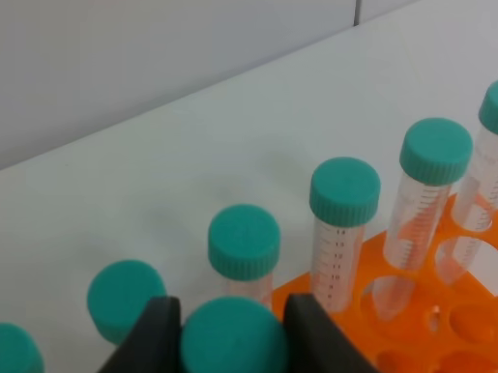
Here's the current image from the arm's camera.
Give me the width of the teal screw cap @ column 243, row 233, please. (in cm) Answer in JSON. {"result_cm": 2.4}
